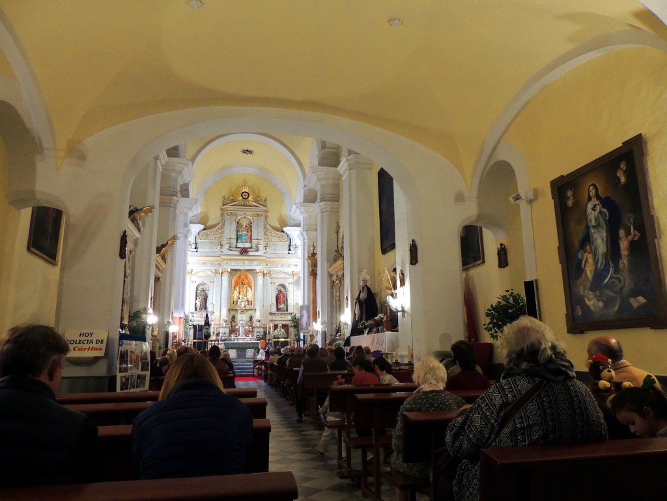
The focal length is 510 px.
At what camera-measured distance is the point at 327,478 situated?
445 cm

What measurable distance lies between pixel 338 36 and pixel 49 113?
3792 mm

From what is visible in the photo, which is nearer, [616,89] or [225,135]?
[616,89]

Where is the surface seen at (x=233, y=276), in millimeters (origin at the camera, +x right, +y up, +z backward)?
(-5398, -1389, -27750)

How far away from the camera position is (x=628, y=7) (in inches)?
184

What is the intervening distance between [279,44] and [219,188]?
22166mm

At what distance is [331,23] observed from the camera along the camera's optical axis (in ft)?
20.5

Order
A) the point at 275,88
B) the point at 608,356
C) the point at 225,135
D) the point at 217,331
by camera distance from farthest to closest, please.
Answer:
the point at 217,331 → the point at 225,135 → the point at 275,88 → the point at 608,356

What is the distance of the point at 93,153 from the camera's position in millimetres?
7074

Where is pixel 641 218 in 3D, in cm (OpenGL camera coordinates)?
(286, 30, -476)

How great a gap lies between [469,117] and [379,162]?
1.71m

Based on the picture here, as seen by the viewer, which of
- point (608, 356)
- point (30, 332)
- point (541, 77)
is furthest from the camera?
point (541, 77)

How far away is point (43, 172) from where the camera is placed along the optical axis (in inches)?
264

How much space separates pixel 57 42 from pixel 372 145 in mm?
4446

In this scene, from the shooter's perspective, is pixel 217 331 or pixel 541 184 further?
pixel 217 331

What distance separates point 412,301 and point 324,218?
32.0 feet

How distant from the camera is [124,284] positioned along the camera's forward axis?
8750mm

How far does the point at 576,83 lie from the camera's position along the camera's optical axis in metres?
5.89

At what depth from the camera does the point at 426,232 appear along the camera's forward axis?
26.0 ft

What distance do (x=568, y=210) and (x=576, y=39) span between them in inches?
72.7

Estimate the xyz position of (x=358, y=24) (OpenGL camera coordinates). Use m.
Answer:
(0.31, 2.75, -6.26)

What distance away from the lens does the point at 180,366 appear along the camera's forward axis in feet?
7.27

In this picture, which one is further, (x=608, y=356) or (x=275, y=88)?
(x=275, y=88)
